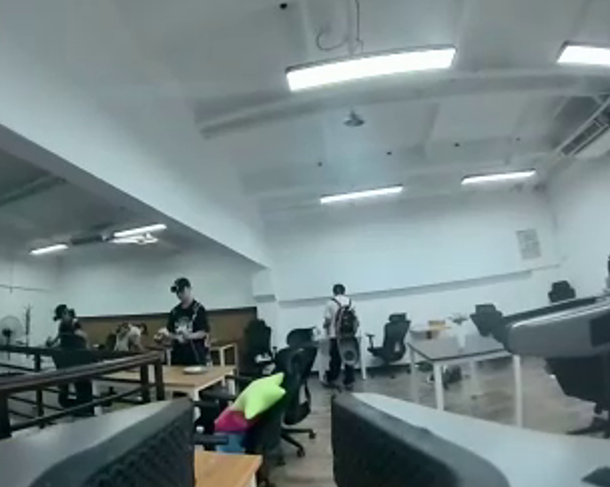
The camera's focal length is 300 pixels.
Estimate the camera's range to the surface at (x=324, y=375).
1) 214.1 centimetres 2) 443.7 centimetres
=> 2) 443.7 centimetres
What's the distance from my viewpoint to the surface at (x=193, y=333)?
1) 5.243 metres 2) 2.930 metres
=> 2) 2.930 metres
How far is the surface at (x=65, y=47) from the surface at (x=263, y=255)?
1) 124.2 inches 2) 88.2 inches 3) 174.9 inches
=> 3) 174.9 inches
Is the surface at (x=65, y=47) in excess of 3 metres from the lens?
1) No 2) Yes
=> 1) No
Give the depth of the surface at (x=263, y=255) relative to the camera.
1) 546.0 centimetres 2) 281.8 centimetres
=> 1) 546.0 centimetres
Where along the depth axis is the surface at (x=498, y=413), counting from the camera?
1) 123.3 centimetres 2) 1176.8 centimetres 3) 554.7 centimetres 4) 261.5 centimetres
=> 4) 261.5 centimetres
